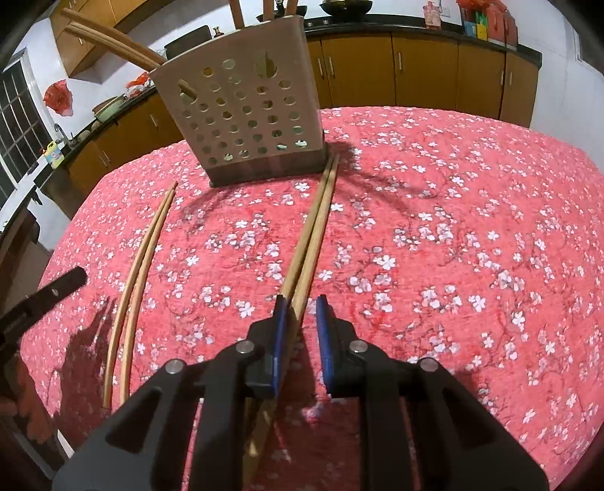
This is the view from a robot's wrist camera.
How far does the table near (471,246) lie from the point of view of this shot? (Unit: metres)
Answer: 0.129 metres
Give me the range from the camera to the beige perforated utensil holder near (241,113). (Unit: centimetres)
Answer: 16.2 centimetres
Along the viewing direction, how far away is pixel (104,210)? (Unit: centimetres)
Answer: 29.0 centimetres
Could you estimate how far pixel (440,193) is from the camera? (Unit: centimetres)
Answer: 16.4 centimetres
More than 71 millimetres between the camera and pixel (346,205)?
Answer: Yes
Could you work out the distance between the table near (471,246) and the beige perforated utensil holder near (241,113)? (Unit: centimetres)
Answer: 20.1 centimetres
